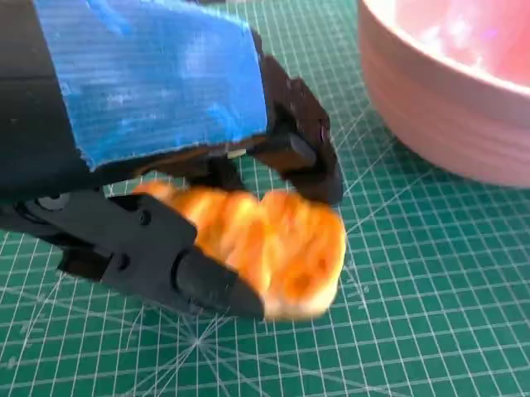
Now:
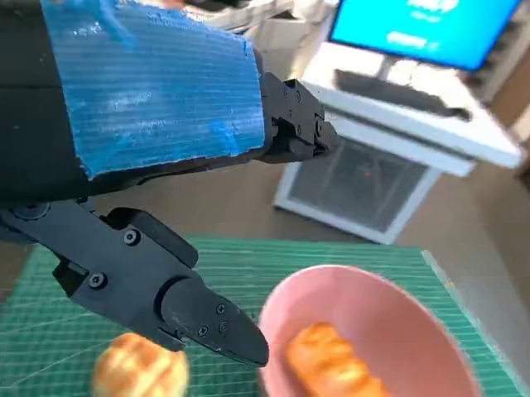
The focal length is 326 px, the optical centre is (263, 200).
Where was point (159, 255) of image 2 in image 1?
on the gripper
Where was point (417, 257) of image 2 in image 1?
out of view
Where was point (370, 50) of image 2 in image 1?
out of view
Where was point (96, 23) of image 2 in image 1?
moved
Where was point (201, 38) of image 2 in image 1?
moved
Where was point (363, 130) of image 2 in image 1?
out of view
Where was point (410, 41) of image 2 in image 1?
out of view
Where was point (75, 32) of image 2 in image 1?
moved
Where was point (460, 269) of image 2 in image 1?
out of view
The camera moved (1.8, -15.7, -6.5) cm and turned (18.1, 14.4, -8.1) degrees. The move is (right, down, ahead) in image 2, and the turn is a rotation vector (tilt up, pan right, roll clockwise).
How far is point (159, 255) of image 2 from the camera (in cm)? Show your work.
In image 1: it moves with the camera, so can't triangulate
Depth by eye ≈ 8.7 cm
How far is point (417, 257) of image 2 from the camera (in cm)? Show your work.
In image 1: out of view, so can't triangulate
Depth by eye ≈ 54.9 cm
